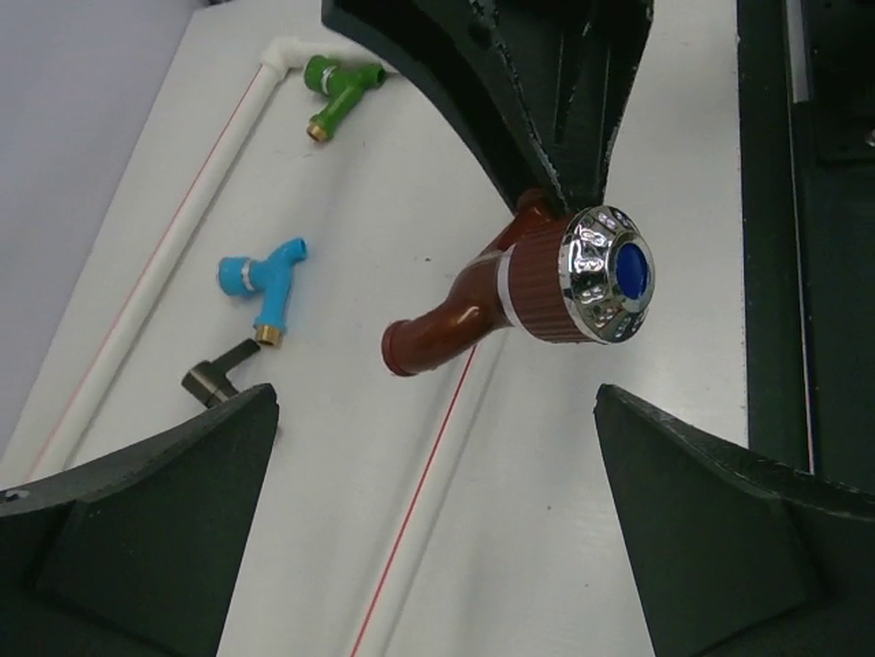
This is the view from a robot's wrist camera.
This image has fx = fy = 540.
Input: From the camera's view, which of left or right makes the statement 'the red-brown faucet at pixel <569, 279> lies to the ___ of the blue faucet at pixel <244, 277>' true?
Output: right
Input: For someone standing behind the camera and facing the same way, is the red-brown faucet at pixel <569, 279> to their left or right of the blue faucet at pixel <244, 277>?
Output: right
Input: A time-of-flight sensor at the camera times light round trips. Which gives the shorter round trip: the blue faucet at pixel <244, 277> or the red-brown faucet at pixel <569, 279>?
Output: the red-brown faucet
